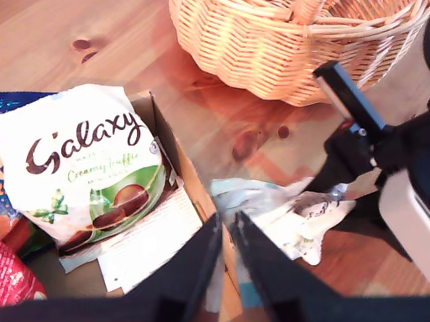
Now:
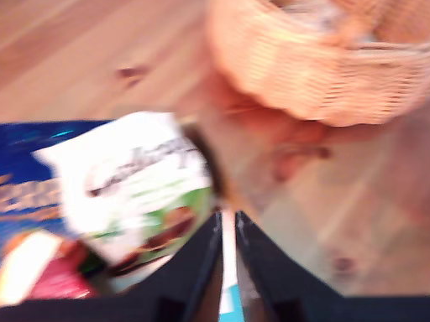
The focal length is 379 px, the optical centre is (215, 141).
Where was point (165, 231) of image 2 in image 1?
[117, 210]
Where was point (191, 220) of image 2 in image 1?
[145, 198]
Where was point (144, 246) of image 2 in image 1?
[93, 225]
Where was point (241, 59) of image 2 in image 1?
[199, 34]
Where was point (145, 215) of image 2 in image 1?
[94, 192]
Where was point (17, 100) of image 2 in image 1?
out of view
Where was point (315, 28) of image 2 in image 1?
[268, 4]
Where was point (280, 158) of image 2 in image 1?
[239, 136]
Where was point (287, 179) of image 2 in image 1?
[245, 157]
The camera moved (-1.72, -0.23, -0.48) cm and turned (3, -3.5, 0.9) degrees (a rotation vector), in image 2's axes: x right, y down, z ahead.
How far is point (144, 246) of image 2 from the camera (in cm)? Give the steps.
Same point in image 1: (93, 225)
Lens distortion: small
Corrected for the turn = (93, 225) rotated by (-3, 3.5, -0.9) degrees = (118, 246)
Shift in x = 118 - 144 = -26 px
Pixels from centre = 118 - 215 = -97 px
Depth = (focal length · move right - pixels from centre · move ahead) / shift = (379 · (-1.72) - (-97) · (-0.48)) / (-26) = (-651.88 - 46.56) / (-26) = -698.44 / (-26) = 26.9 cm
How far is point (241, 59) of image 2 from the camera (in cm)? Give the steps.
Same point in image 1: (199, 34)
Lens distortion: small
Corrected for the turn = (199, 34) rotated by (-3, 3.5, -0.9) degrees = (221, 55)
Shift in x = 221 - 241 = -20 px
Pixels from centre = 221 - 215 = 6 px
Depth = (focal length · move right - pixels from centre · move ahead) / shift = (379 · (-1.72) - 6 · (-0.48)) / (-20) = (-651.88 - (-2.88)) / (-20) = -649 / (-20) = 32.5 cm
